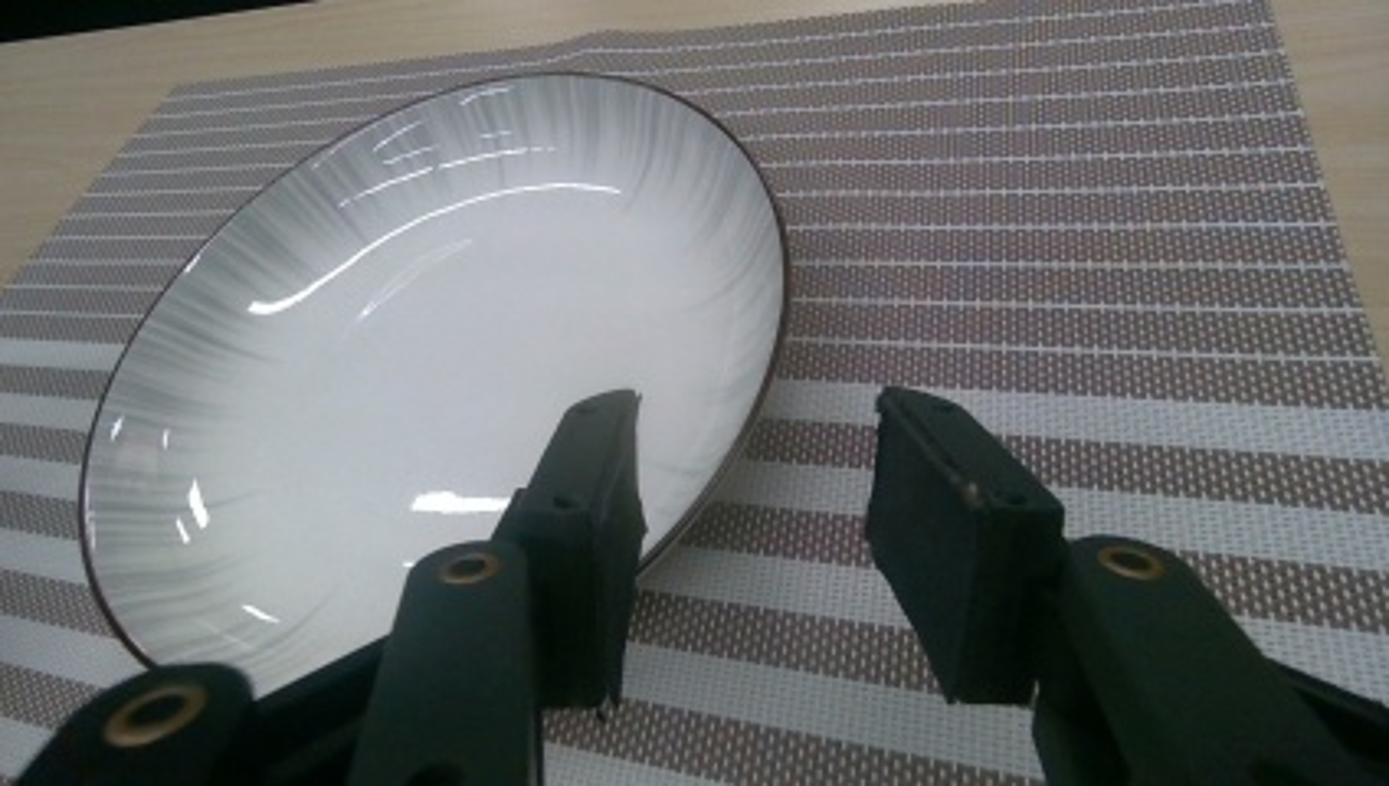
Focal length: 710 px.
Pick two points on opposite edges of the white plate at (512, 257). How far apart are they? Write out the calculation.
Actual span ≈ 17.9 cm
Edge pixels: (86, 490), (781, 237)
Span in pixels = √((781 − 86)² + (490 − 237)²) = 740 px
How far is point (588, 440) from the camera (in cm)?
8.8
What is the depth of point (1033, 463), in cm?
15.5
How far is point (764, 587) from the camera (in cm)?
15.5
